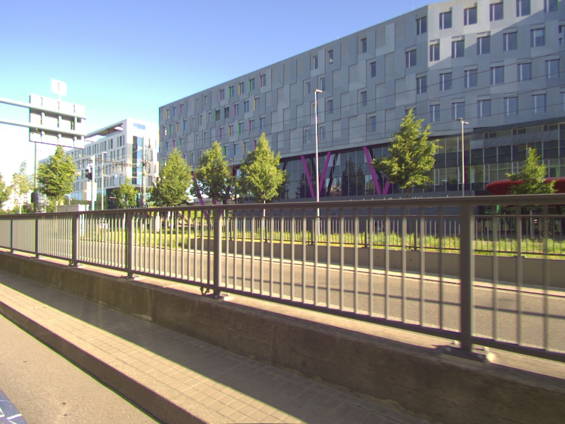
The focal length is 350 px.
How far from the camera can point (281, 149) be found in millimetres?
59343

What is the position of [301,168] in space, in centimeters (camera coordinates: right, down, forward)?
(305, -704, 5907)

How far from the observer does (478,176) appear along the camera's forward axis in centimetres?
4704

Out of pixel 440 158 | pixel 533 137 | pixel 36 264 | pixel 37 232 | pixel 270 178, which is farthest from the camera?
pixel 440 158

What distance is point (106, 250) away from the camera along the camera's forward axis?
17.9 feet

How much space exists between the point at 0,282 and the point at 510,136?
4650cm

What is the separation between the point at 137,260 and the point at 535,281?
464 inches

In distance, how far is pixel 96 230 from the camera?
19.4 ft

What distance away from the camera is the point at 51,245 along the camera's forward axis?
23.0ft

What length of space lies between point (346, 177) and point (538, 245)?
124 feet

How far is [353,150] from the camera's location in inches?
2067

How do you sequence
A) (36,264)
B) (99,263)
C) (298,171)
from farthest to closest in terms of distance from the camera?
1. (298,171)
2. (99,263)
3. (36,264)

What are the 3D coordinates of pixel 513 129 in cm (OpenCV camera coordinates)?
(2541, -886, 4019)

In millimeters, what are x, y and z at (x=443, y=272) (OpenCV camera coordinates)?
(4326, 1595, 9722)

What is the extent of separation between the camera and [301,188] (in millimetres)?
59203

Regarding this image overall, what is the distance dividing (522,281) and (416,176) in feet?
89.5

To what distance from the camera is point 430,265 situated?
391 inches

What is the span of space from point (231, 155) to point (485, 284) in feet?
201

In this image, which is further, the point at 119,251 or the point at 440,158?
the point at 440,158

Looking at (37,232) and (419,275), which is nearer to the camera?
(37,232)

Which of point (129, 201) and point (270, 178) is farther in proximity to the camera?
point (129, 201)

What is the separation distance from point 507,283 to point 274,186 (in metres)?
19.1

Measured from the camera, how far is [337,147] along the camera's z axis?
174 feet
